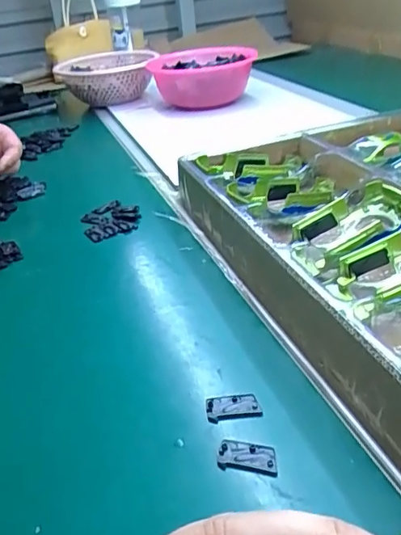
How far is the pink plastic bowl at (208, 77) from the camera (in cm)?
90.4
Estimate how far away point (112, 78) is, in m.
0.992
